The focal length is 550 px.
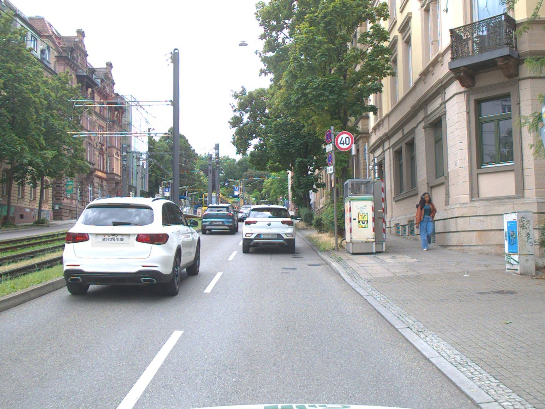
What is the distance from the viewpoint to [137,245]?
8275 millimetres

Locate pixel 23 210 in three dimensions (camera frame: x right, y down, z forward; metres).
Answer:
(-23.44, 0.51, 52.10)

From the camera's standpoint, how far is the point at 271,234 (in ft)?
56.9

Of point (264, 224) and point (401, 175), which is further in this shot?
point (401, 175)

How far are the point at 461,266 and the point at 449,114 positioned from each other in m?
5.51

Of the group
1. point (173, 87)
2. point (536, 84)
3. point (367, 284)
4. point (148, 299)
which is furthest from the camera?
point (173, 87)

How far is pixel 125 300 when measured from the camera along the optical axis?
9154 millimetres

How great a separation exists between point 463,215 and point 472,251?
0.99m

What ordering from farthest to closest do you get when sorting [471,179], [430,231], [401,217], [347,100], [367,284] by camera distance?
1. [401,217]
2. [347,100]
3. [430,231]
4. [471,179]
5. [367,284]

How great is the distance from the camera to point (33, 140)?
37101 mm

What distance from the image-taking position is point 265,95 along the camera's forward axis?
4050 centimetres

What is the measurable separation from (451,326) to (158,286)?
426 centimetres

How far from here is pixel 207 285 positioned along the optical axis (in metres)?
10.9

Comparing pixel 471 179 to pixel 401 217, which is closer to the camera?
pixel 471 179

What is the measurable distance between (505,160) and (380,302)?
26.5 ft

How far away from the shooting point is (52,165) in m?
42.9

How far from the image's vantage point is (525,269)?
35.2 feet

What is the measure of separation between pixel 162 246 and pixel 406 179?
50.1ft

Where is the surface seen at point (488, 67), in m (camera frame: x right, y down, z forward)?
(5.83, -3.52, 14.73)

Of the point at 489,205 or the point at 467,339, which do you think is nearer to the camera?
the point at 467,339

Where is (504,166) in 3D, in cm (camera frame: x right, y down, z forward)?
(634, -98, 1495)

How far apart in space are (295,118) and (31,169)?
31475 mm

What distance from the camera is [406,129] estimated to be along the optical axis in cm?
2172
